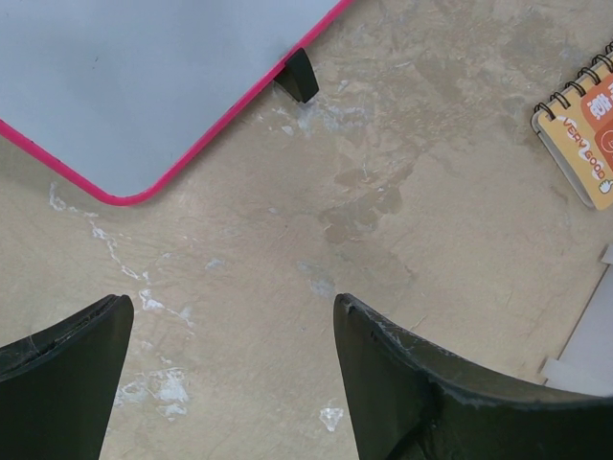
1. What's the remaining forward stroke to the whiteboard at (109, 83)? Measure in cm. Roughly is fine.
About 10 centimeters.
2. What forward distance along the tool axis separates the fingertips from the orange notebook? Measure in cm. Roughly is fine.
About 15 centimeters.
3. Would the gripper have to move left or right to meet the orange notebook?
Right.
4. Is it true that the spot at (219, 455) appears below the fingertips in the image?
Yes.
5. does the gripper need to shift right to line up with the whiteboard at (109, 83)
No.
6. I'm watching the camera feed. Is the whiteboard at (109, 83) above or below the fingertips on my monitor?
Above.
